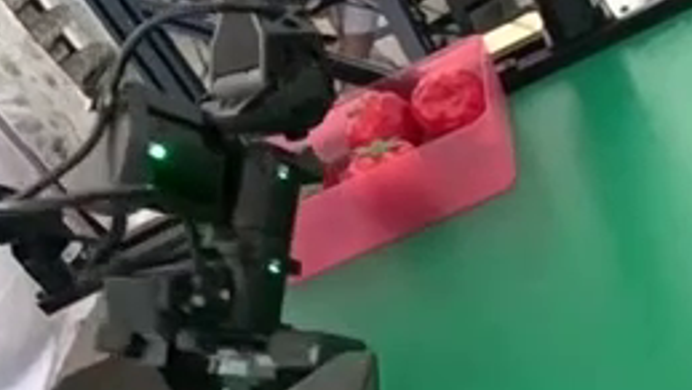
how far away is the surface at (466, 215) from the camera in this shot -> About 691 mm.
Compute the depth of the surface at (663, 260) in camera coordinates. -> About 515 mm.
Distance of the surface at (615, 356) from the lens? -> About 470 mm.
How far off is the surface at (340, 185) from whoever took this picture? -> About 694 mm.
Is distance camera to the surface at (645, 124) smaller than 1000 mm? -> Yep.
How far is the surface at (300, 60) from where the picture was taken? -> About 558 mm.
